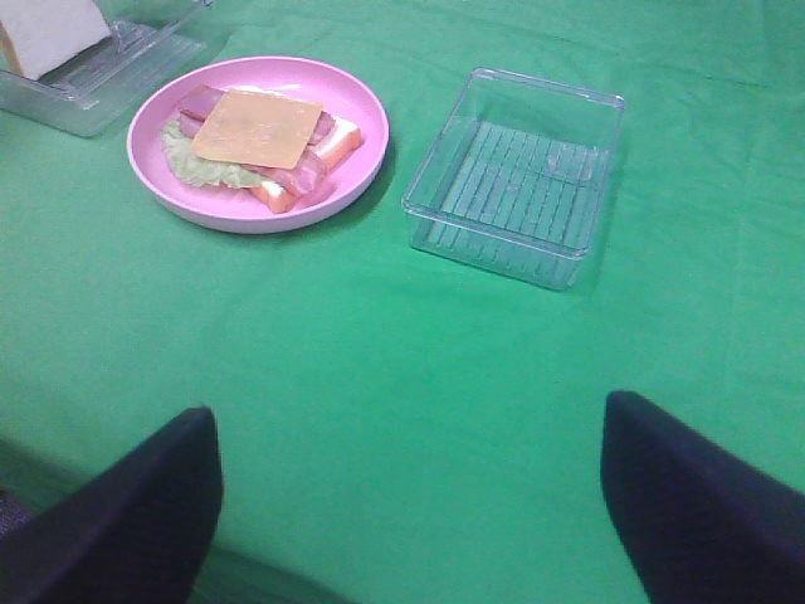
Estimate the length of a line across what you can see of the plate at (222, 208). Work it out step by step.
Real size ≈ 20.0 cm
Edge pixels: (127, 145), (386, 145)
Size in pixels = 386 - 127 = 259 px
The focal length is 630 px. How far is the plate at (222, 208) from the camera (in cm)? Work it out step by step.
Depth = focal length × real size / size in pixels = 630 × 20.0 / 259 = 48.6 cm
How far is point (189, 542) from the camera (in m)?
0.10
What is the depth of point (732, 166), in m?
0.54
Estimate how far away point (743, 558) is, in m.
0.08
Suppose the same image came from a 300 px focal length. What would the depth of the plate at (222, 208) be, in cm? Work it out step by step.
Depth = focal length × real size / size in pixels = 300 × 20.0 / 259 = 23.2 cm
